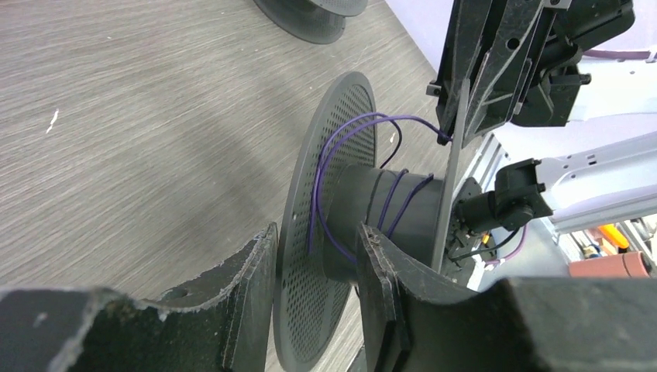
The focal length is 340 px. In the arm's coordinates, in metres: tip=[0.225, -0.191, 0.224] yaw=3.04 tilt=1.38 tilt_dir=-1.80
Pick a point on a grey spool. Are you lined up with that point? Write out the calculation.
Grey spool: at (311, 296)
Going straight down, the gripper lands at: (306, 235)
Gap right in the picture ~ 0.022 m
Gap up in the picture ~ -0.022 m
Picture right, in the arm's axes = (cos(yaw), sin(yaw)) = (cos(3.04), sin(3.04)) = (-0.995, 0.101)
Picture up, in the arm's axes = (-sin(yaw), cos(yaw)) = (-0.101, -0.995)
Move = gap right * picture right + gap up * picture up = 0.022 * (-0.995, 0.101) + (-0.022) * (-0.101, -0.995) = (-0.020, 0.024) m
New position = tip + move = (0.225, -0.191) + (-0.020, 0.024) = (0.205, -0.167) m
Distance to move = sqrt((-0.020)**2 + 0.024**2) = 0.031 m
Lined up (within 0.02 m)? 0.031 >= 0.02, so no
